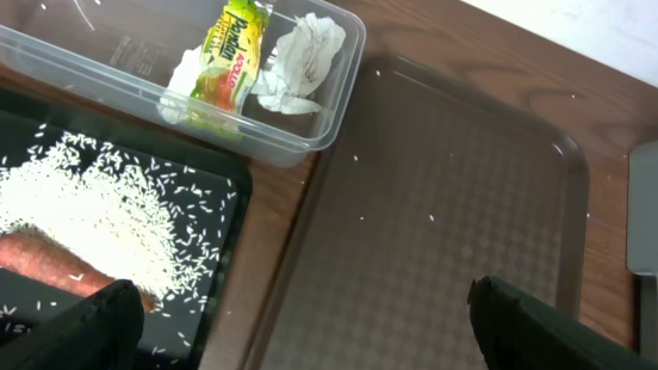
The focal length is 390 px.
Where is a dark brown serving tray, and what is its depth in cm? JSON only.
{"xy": [445, 204], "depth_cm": 40.6}
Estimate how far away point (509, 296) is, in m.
0.079
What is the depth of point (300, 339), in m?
0.340
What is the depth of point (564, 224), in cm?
42.9
